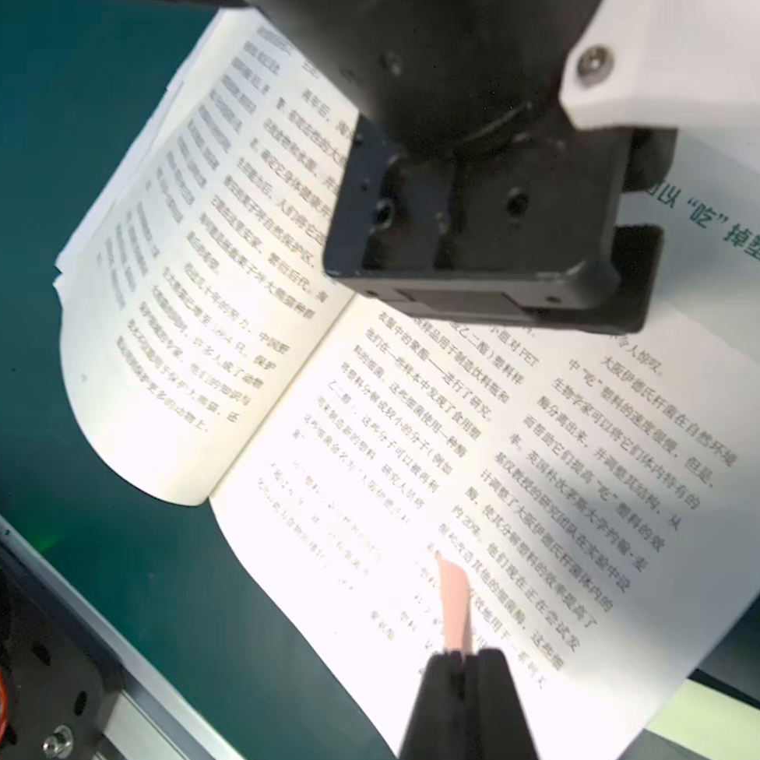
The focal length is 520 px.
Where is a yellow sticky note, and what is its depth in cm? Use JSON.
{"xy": [708, 723], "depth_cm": 16.4}
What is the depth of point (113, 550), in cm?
26.0
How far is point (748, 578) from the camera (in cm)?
16.5
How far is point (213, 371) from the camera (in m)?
0.214
